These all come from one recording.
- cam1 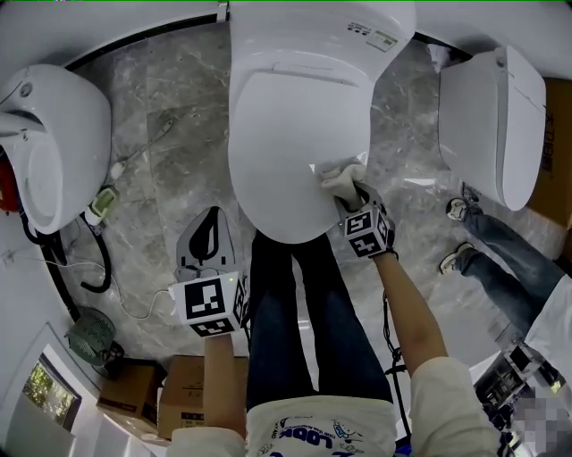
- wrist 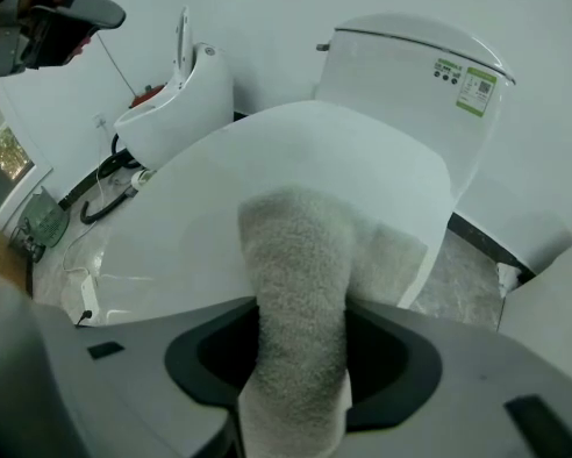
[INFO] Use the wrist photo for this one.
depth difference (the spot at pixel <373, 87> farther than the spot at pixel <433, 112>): 5.2 cm.
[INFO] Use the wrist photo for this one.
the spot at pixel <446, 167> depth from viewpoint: 23.3 cm.
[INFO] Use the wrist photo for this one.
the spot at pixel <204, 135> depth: 83.3 cm.
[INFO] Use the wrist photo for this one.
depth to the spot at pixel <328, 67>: 29.7 cm.
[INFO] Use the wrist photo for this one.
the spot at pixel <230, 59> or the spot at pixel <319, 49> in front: The spot at pixel <319, 49>.
